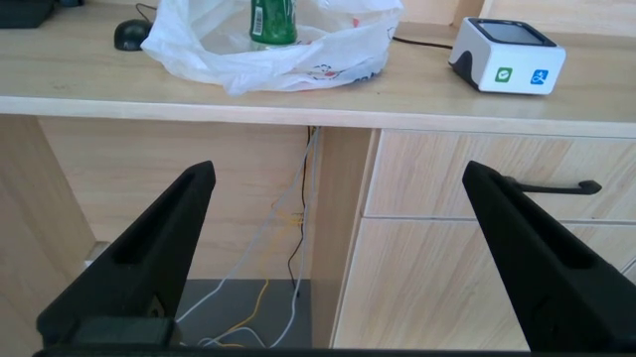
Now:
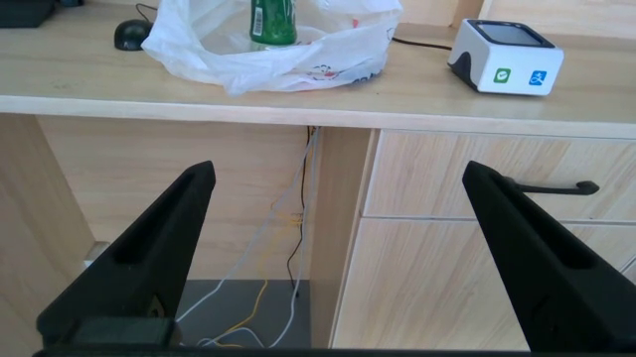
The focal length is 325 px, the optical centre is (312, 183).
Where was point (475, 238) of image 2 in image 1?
[476, 238]
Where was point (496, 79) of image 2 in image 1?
[497, 79]
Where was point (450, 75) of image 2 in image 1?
[451, 75]
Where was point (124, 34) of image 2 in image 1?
[124, 34]
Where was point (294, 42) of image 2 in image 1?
[294, 41]
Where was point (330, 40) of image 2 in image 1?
[331, 39]
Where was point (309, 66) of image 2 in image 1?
[309, 66]
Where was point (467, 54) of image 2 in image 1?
[468, 53]
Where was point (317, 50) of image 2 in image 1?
[317, 49]
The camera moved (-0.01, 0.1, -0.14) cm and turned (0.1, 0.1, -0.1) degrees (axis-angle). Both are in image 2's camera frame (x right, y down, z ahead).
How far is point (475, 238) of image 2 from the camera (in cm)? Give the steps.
In image 1: (476, 238)
Lens distortion: small
With the camera's turn undone = (476, 238) rotated by (-0.1, -0.1, 0.1) degrees = (475, 239)
Parallax in y = 239 − 238 = 1 px, too small to triangulate
Estimated depth ≈ 43.9 cm
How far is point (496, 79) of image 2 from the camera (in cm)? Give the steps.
In image 1: (497, 79)
Lens distortion: small
With the camera's turn undone = (497, 79) rotated by (-0.1, -0.1, 0.1) degrees = (496, 80)
Parallax in y = 80 − 79 = 1 px, too small to triangulate
Estimated depth ≈ 36.1 cm
